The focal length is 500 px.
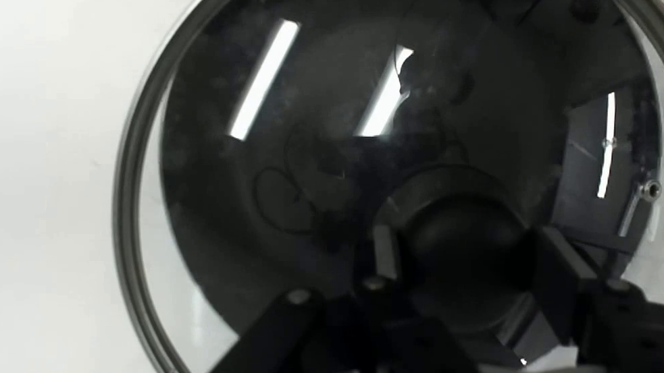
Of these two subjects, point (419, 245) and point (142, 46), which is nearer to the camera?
point (419, 245)

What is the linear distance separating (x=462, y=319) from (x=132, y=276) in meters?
0.14

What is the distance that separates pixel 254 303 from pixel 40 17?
0.25 metres

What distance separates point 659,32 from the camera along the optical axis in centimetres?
19.6

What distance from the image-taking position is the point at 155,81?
20.7cm

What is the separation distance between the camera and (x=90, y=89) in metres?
0.36

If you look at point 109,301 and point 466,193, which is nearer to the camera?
point 466,193

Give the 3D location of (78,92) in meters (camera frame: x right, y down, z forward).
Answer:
(-0.173, -0.065, 0.359)

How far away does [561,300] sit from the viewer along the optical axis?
13.6 centimetres

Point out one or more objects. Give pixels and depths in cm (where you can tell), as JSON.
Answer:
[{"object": "knob", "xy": [465, 263], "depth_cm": 16.0}, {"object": "lid", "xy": [316, 181]}]

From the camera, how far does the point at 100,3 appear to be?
351 mm

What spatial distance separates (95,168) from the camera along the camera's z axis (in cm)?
36.4

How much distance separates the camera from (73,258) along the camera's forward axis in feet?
1.23

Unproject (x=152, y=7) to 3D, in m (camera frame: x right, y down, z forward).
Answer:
(-0.120, -0.120, 0.349)

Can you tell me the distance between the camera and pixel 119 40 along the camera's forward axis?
0.35m

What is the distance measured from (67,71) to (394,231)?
294mm

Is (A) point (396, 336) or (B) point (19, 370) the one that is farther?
(B) point (19, 370)

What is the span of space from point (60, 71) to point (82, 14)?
0.137 feet
